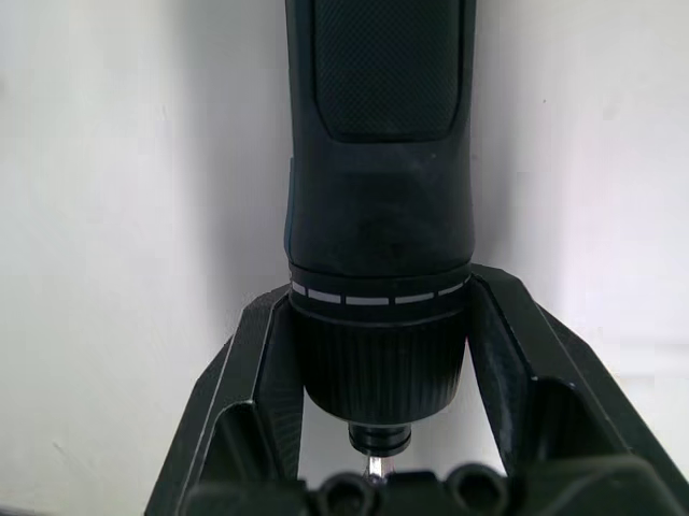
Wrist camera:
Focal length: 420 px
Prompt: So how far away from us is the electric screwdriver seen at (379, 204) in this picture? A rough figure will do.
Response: 0.07 m

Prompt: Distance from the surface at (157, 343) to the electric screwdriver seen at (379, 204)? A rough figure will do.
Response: 0.10 m

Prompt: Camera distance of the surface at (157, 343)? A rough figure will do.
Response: 0.14 m

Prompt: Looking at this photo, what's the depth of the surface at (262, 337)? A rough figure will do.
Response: 0.07 m

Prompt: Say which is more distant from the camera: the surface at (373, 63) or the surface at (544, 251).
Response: the surface at (544, 251)

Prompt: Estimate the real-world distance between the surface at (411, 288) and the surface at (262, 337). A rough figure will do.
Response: 0.03 m

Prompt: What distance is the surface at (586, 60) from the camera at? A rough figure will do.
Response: 0.09 m

